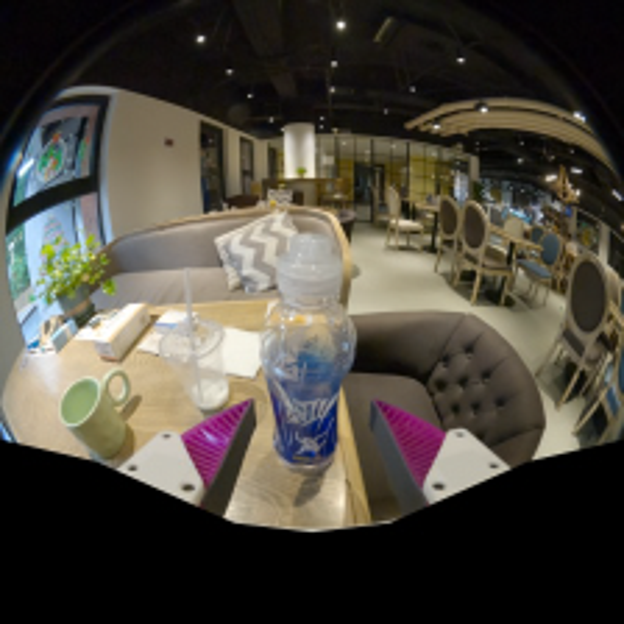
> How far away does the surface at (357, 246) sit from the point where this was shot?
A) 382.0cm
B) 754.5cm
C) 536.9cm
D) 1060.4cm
A
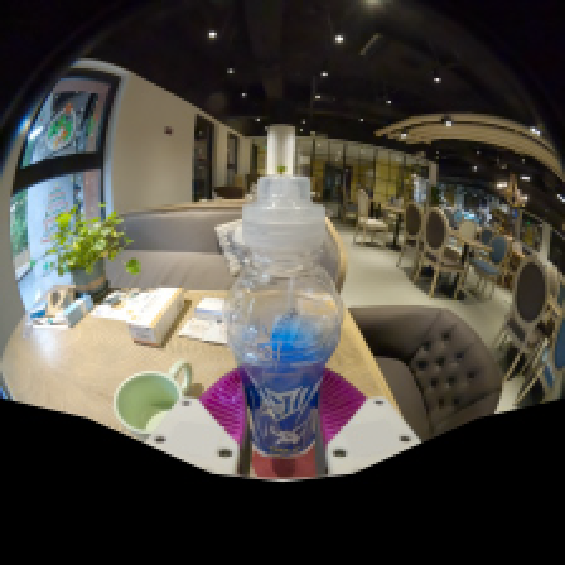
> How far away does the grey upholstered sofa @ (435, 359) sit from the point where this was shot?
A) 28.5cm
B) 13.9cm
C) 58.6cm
C
